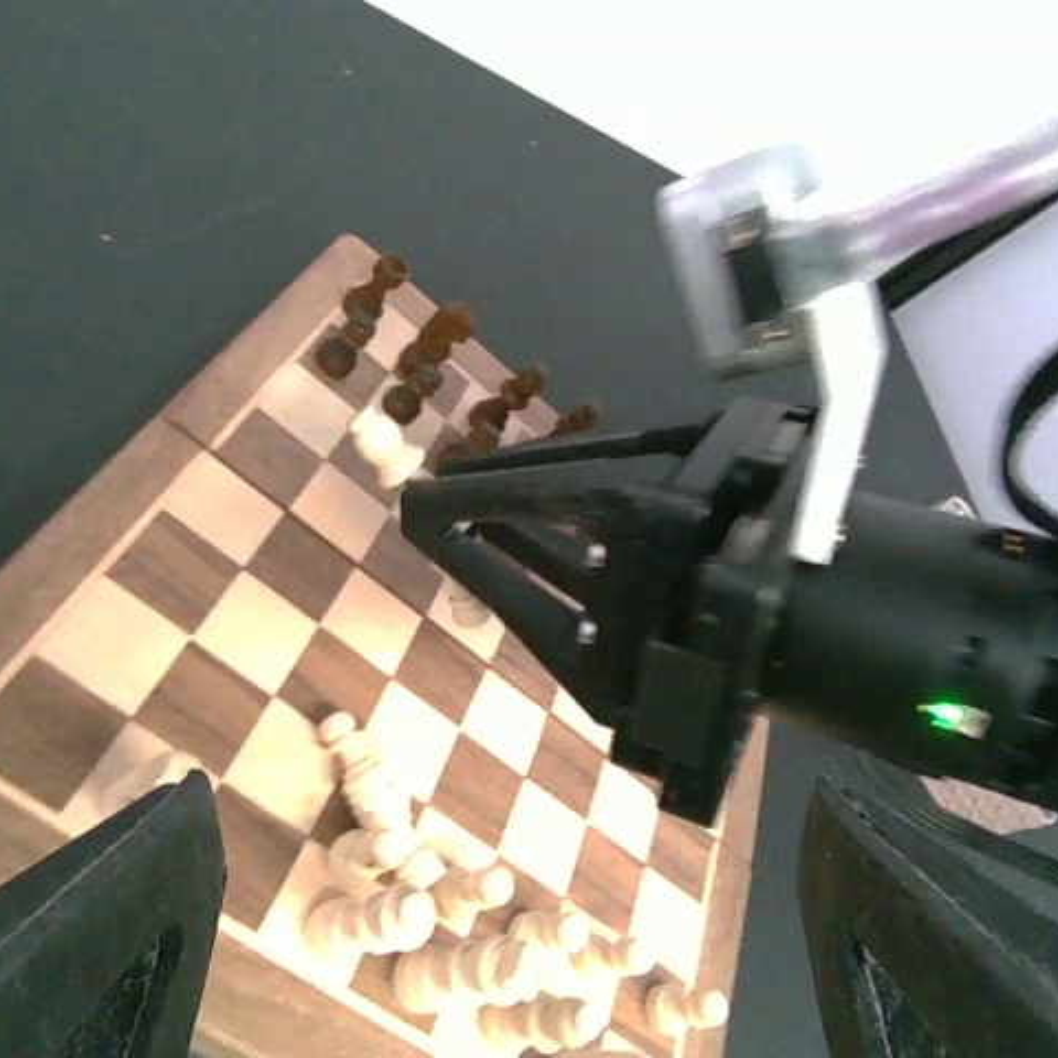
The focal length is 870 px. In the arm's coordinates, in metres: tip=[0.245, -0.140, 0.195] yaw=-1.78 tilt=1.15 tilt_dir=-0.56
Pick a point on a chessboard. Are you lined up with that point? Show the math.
Chessboard: at (228, 594)
Spot straight below the gripper: (70, 979)
Error right in the image ≈ 0.012 m
Error up in the image ≈ 0.108 m
Image right, in the arm's axes = (cos(yaw), sin(yaw)) = (cos(-1.78), sin(-1.78)) = (-0.208, -0.978)
Image up, in the arm's axes = (-sin(yaw), cos(yaw)) = (0.978, -0.208)
Move = error right · image right + error up · image up = 0.012 · (-0.208, -0.978) + 0.108 · (0.978, -0.208) = (0.103, -0.034) m
Goal = tip + move = (0.245, -0.140) + (0.103, -0.034) = (0.348, -0.174) m
Length of the move = √(0.103² + (-0.034)²) = 0.108 m
Lined up (within 0.02 m)? 0.108 ≥ 0.02, so no
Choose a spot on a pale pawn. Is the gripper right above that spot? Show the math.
Pale pawn: at (673, 1008)
Spot straight below the gripper: (70, 979)
Error right in the image ≈ 0.184 m
Error up in the image ≈ 0.002 m
Image right, in the arm's axes = (cos(yaw), sin(yaw)) = (cos(-1.78), sin(-1.78)) = (-0.208, -0.978)
Image up, in the arm's axes = (-sin(yaw), cos(yaw)) = (0.978, -0.208)
Move = error right · image right + error up · image up = 0.184 · (-0.208, -0.978) + 0.002 · (0.978, -0.208) = (-0.036, -0.180) m
Goal = tip + move = (0.245, -0.140) + (-0.036, -0.180) = (0.209, -0.320) m
Length of the move = √((-0.036)² + (-0.180)²) = 0.184 m
Lined up (within 0.02 m)? 0.184 ≥ 0.02, so no
